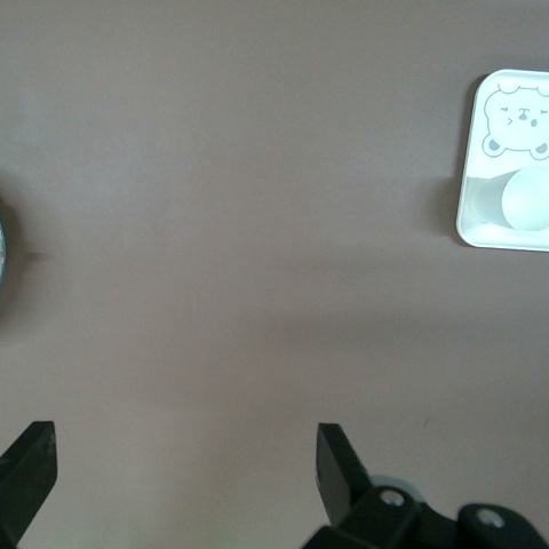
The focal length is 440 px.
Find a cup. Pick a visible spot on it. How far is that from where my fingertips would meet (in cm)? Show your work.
Where the fingertips would meet: pixel (186, 447), depth ≈ 16.4 cm
Cup: pixel (534, 200), depth ≈ 49.3 cm
Forward = object depth − fingertip depth = 49.3 − 16.4 = 32.9 cm
Right of the fingertips ≈ 37.0 cm
Down from the fingertips ≈ -15.1 cm
Distance = √(forward² + right² + down²) = √(32.9² + 37.0² + (-15.1)²) = 51.8 cm
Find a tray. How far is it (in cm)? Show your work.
Location: (468, 160)
Edge pixels: (516, 70), (516, 249)
Apparent span = 249 − 70 = 179 px
Real span ≈ 22.7 cm
Distance = focal length × real span / apparent span = 440 × 22.7 / 179 = 55.8 cm
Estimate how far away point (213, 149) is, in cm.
57.0
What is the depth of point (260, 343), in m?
0.61
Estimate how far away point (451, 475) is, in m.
0.64
